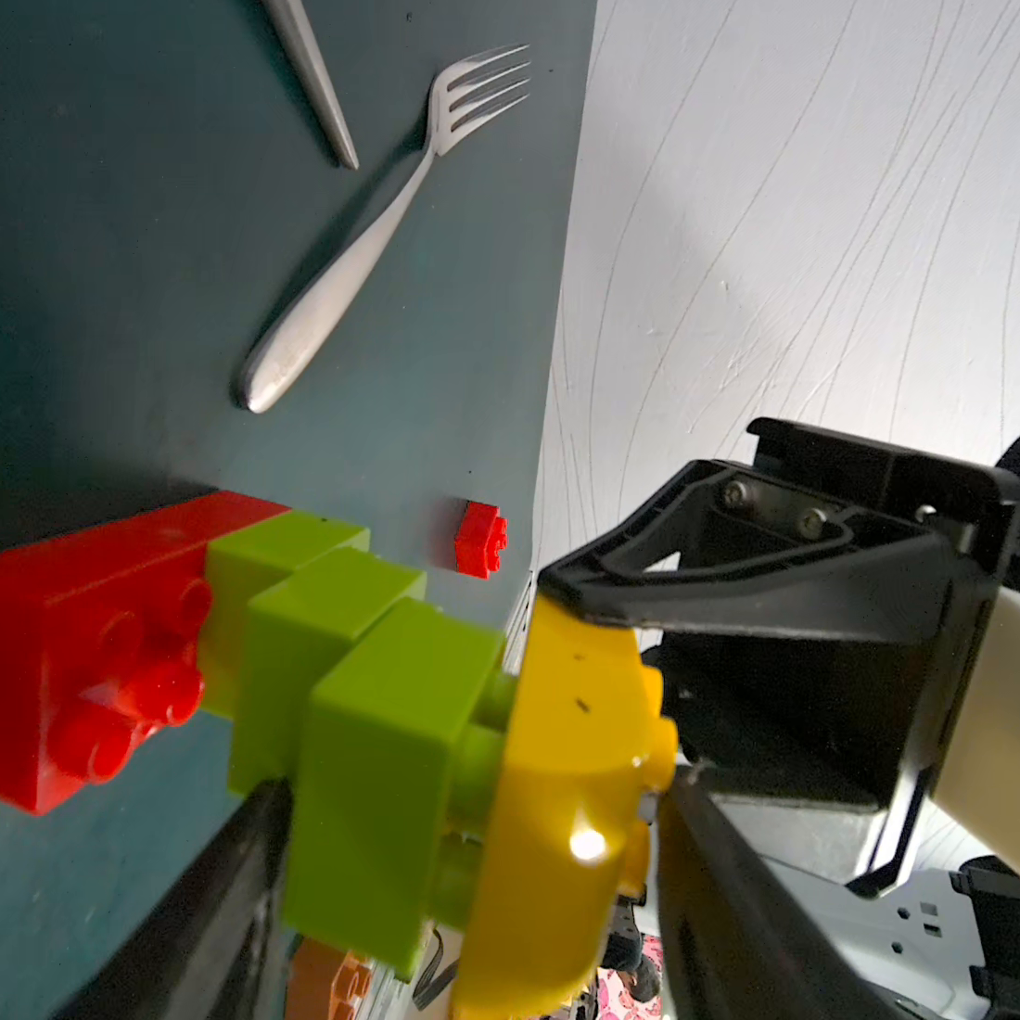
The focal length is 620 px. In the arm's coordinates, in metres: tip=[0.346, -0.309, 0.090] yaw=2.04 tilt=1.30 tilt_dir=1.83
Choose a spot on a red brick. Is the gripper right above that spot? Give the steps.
Red brick: pixel (66, 658)
Where the gripper would land: (187, 725)
Error right in the picture ~ -0.006 m
Error up in the picture ~ 0.023 m
Picture right, in the arm's axes = (cos(yaw), sin(yaw)) = (cos(2.04), sin(2.04)) = (-0.452, 0.892)
Picture up, in the arm's axes = (-sin(yaw), cos(yaw)) = (-0.892, -0.452)
Move = error right * picture right + error up * picture up = -0.006 * (-0.452, 0.892) + 0.023 * (-0.892, -0.452) = (-0.018, -0.016) m
Goal = tip + move = (0.346, -0.309) + (-0.018, -0.016) = (0.328, -0.325) m
Length of the move = sqrt((-0.018)**2 + (-0.016)**2) = 0.024 m
Lined up (within 0.02 m)? 0.024 >= 0.02, so no
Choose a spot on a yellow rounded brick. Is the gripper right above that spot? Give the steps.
Yellow rounded brick: pixel (575, 774)
Where the gripper would land: (187, 725)
Error right in the picture ~ -0.002 m
Error up in the picture ~ 0.025 m, ignoring height (the point only appears below the landing spot because of the viewpoint)
Picture right, in the arm's axes = (cos(yaw), sin(yaw)) = (cos(2.04), sin(2.04)) = (-0.452, 0.892)
Picture up, in the arm's axes = (-sin(yaw), cos(yaw)) = (-0.892, -0.452)
Move = error right * picture right + error up * picture up = -0.002 * (-0.452, 0.892) + 0.025 * (-0.892, -0.452) = (-0.021, -0.013) m
Goal = tip + move = (0.346, -0.309) + (-0.021, -0.013) = (0.325, -0.322) m
Length of the move = sqrt((-0.021)**2 + (-0.013)**2) = 0.025 m
Lined up (within 0.02 m)? 0.025 >= 0.02, so no
